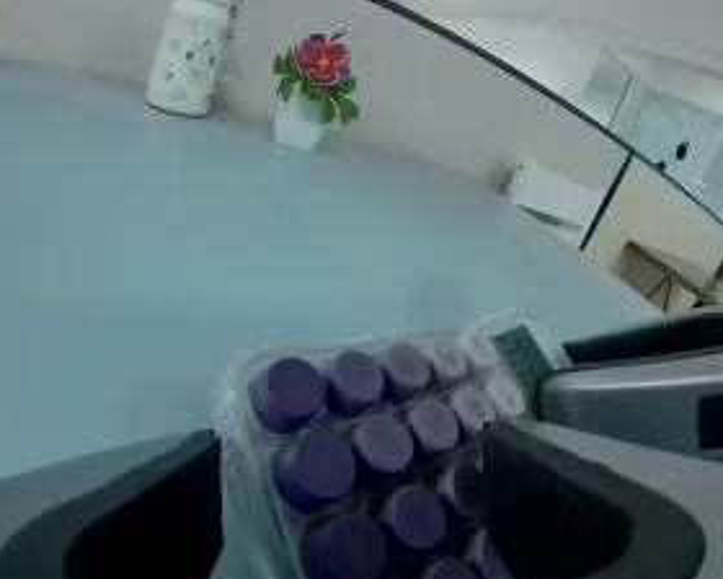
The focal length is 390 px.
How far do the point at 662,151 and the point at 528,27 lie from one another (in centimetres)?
230.8

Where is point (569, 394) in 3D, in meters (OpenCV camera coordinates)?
(0.073, 0.038, 0.129)

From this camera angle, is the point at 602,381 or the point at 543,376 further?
the point at 543,376

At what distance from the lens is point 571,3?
3.259 metres

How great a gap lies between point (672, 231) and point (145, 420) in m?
1.867

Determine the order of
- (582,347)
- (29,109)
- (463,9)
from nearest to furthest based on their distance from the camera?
(582,347) → (29,109) → (463,9)

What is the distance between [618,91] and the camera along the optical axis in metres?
4.144

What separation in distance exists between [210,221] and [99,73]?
0.412 metres

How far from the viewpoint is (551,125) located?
2.613 ft

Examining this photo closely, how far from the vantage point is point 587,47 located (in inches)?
133.03

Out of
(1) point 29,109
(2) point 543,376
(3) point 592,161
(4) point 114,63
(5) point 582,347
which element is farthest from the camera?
(3) point 592,161

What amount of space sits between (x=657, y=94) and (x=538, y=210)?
5.157 metres

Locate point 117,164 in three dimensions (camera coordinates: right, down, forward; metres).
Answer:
(-0.189, -0.093, 0.260)

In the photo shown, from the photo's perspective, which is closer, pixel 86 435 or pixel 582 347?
pixel 86 435

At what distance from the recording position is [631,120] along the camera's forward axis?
4.291 meters

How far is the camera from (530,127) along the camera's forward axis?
30.65 inches

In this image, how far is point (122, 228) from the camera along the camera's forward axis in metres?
0.203

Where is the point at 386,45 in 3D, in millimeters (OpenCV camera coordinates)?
(43, -400, 565)

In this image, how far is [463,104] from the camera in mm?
684

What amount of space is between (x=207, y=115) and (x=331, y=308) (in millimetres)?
369

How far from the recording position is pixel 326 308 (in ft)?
0.724

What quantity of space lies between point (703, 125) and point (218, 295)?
5.723 meters

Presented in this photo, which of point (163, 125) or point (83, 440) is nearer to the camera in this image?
point (83, 440)
